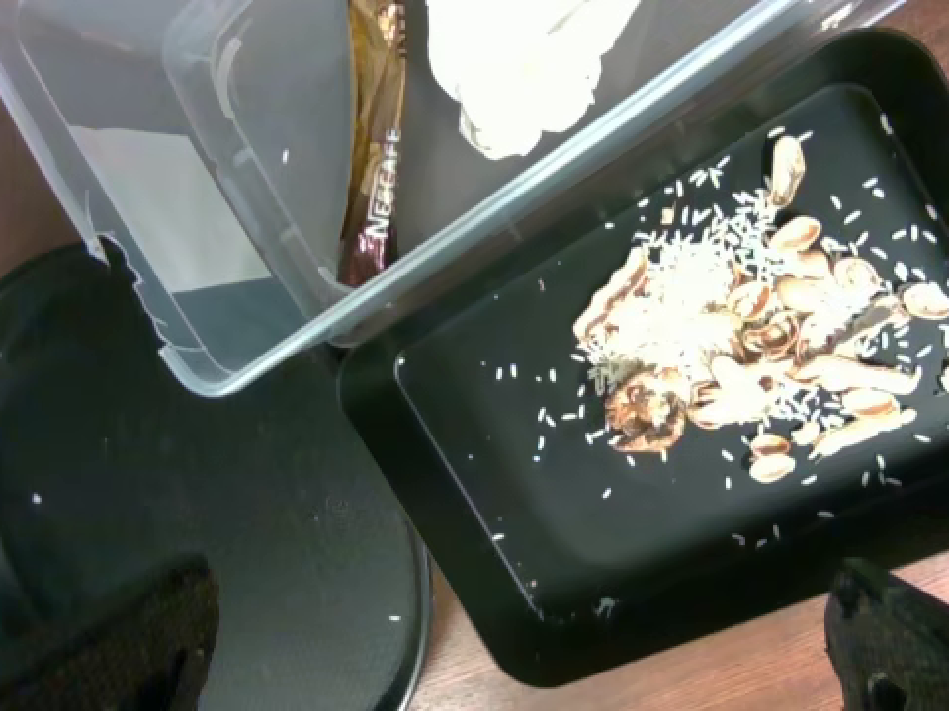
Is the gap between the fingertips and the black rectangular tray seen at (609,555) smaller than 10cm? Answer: no
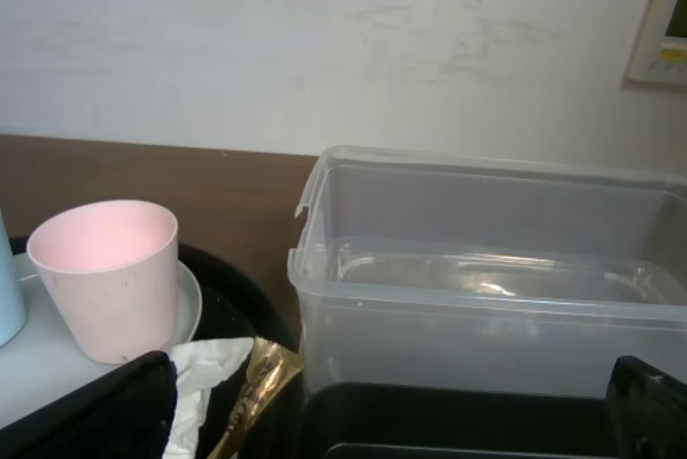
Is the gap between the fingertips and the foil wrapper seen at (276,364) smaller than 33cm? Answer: yes
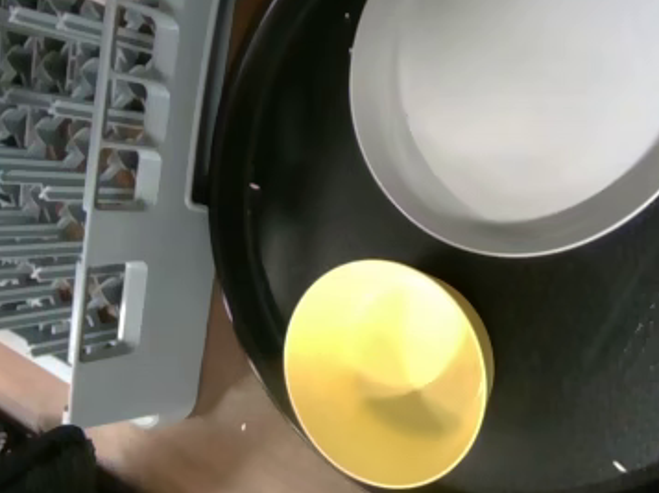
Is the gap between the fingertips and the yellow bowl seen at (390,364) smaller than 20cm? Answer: no
